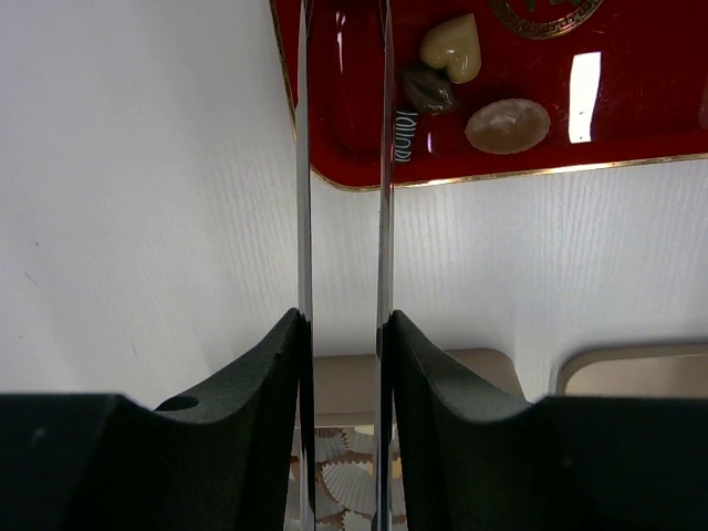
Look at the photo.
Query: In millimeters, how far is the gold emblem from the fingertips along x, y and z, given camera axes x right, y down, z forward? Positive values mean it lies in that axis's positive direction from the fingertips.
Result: (74, -130, 44)
